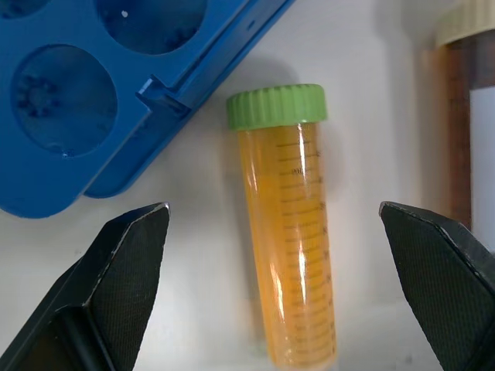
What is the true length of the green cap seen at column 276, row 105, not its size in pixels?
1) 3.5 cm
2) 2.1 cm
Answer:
1
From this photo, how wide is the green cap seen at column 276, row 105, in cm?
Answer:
1.3 cm
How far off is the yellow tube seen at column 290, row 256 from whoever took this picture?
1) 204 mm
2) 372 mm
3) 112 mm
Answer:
3
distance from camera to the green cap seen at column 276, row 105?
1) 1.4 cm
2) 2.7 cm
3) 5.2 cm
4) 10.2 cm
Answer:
4
